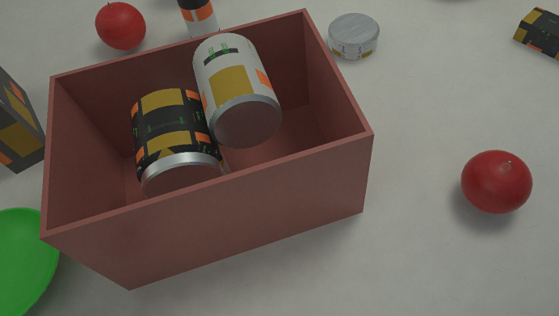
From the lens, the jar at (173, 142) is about 36.6 cm away.
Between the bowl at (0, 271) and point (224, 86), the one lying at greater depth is the bowl at (0, 271).
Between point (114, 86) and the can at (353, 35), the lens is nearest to point (114, 86).
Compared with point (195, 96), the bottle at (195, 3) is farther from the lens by 21.1 cm.
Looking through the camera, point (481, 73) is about 59.2 cm away.
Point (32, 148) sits 57.5 cm from the camera.
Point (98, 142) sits 50.5 cm from the camera.
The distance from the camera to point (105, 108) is 49.3 cm.
